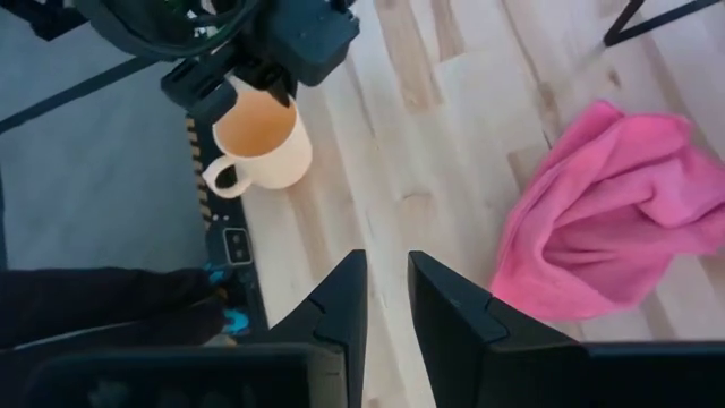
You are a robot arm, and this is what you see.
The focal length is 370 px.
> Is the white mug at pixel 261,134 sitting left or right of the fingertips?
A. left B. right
A
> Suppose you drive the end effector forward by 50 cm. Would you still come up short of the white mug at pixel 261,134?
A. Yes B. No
B
